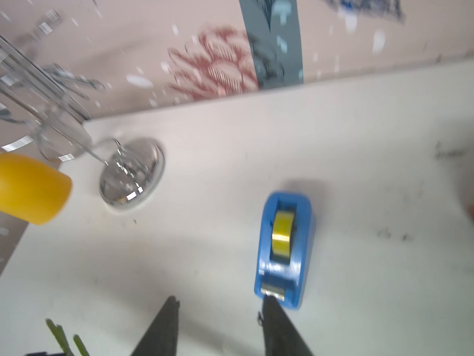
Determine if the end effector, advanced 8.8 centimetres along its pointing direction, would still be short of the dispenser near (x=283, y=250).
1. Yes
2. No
1

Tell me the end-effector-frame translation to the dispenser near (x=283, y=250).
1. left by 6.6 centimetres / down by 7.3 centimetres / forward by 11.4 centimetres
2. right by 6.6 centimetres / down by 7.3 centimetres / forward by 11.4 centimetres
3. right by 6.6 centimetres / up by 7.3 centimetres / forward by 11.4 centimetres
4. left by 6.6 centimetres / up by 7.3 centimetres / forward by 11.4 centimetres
2

